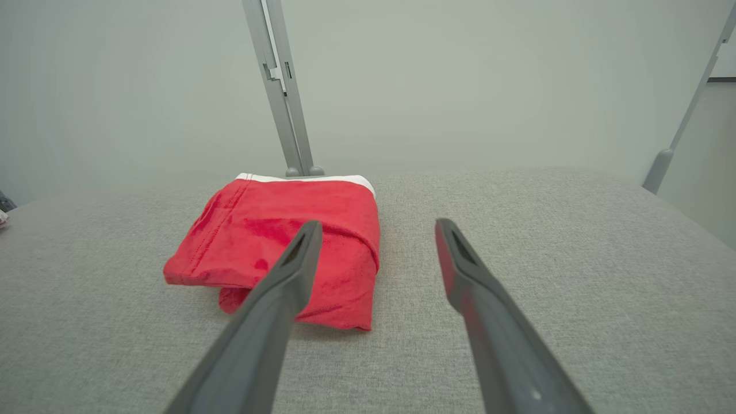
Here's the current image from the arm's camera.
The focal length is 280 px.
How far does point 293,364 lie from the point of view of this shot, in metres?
0.194 m.
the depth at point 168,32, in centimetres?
61.3 cm.
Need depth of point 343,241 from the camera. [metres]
0.230 m.
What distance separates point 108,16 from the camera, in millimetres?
596 mm.
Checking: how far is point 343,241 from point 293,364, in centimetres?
9.3 cm.
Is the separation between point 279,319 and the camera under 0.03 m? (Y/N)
N.
